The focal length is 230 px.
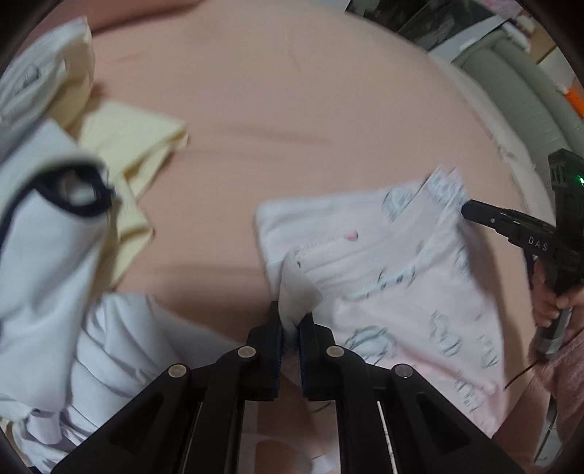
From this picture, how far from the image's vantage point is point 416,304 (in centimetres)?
18.6

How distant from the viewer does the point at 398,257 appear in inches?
7.60

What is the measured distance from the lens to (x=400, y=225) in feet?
0.682

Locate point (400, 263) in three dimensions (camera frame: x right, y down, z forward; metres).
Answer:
(0.102, 0.017, 0.190)

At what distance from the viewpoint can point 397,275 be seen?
185 millimetres

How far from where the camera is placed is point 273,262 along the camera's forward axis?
15.2cm

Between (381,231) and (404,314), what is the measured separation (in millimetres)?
81

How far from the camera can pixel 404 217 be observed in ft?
0.696

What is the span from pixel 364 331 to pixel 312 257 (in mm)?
74

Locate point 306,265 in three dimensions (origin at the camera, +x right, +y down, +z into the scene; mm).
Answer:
(12, 16, 170)

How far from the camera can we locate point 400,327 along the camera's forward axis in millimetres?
173

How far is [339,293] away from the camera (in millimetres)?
170

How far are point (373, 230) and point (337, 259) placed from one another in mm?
49

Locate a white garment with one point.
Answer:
[47, 237]

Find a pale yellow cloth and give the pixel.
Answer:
(131,139)

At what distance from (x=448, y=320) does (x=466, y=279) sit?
0.064 m
